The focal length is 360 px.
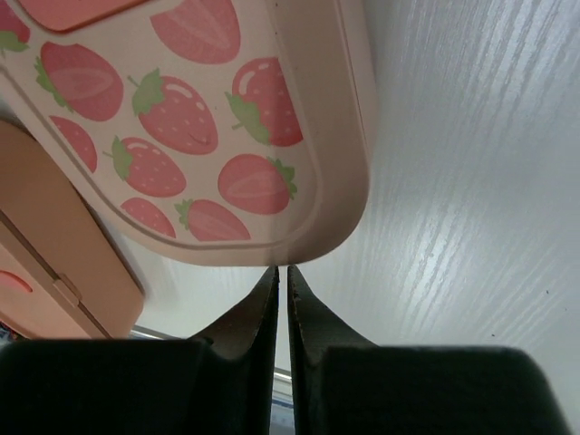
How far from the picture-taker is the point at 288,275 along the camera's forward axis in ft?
0.428

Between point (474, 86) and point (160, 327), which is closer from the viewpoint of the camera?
point (474, 86)

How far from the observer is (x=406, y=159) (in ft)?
0.448

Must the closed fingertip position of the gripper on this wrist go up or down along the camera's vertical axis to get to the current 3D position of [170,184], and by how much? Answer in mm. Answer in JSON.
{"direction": "up", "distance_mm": 31}

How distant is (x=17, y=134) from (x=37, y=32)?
126 millimetres

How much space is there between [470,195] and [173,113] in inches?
4.48

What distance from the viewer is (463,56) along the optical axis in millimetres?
107

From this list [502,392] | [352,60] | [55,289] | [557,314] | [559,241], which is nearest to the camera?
[502,392]

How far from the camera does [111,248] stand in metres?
0.240

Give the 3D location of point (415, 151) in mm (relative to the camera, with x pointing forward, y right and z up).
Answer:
(133, 47, 26)

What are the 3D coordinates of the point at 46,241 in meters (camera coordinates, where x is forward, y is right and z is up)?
(0.192, -0.133, -0.011)

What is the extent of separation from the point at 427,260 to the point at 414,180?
1.91 inches

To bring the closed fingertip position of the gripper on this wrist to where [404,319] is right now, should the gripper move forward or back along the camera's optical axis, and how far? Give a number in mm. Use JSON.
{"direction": "forward", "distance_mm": 60}

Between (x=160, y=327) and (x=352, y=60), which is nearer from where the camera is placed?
(x=352, y=60)

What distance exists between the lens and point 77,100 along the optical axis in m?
0.097

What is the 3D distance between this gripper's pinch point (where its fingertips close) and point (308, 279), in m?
0.063

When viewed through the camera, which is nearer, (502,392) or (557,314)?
(502,392)

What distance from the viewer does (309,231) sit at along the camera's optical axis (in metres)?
0.106

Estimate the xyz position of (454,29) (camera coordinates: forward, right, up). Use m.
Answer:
(0.103, 0.048, 0.056)

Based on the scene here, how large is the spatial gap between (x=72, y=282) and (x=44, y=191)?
0.057 m

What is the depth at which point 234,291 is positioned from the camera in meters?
0.243

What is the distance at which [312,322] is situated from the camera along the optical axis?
0.087 metres

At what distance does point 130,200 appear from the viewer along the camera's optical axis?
4.68 inches

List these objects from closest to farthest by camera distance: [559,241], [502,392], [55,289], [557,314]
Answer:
[502,392]
[559,241]
[557,314]
[55,289]

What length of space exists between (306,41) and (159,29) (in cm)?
3.2

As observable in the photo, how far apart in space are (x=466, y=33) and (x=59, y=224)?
0.698 feet

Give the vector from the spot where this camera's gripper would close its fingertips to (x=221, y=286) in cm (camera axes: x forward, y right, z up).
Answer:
(9.5, -4.3, -2.5)
